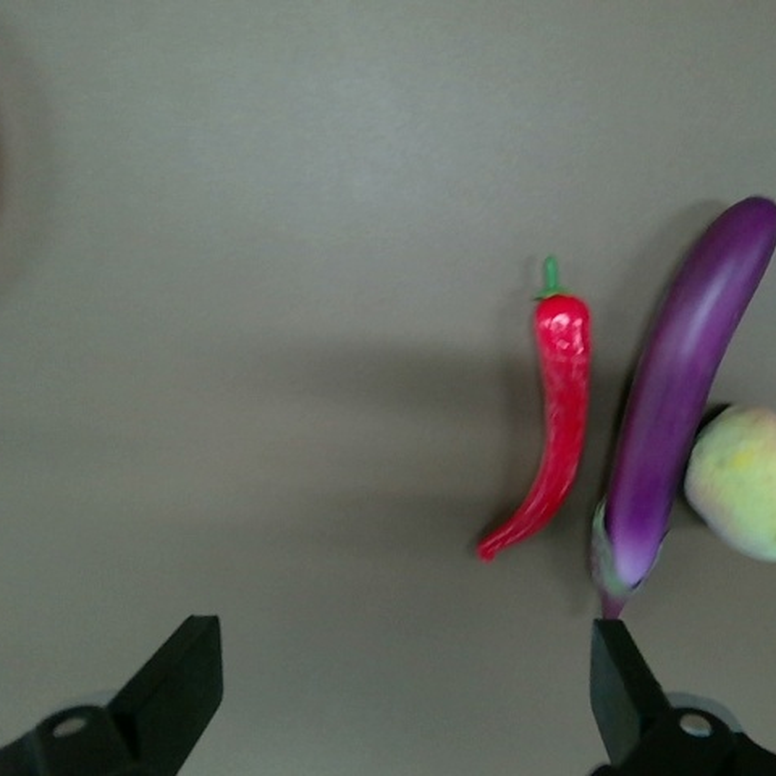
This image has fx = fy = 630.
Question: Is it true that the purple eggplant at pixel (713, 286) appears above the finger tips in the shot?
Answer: yes

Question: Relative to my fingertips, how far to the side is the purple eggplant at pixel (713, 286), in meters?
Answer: right: 0.141 meters

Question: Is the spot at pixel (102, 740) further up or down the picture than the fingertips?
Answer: down

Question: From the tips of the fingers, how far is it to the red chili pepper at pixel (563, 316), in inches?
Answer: 7.9 inches

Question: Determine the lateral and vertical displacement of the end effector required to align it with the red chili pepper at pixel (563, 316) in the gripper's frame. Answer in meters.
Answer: right: 0.069 meters; up: 0.089 meters

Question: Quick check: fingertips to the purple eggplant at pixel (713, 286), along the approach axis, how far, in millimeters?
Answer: 154 millimeters

